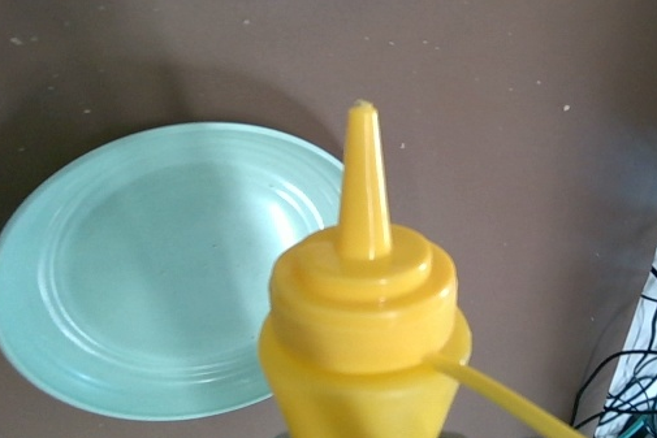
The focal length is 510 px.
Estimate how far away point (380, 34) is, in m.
0.267
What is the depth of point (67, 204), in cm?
22.6
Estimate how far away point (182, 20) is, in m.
0.220
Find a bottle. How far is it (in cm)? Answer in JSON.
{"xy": [363, 304], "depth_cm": 8.9}
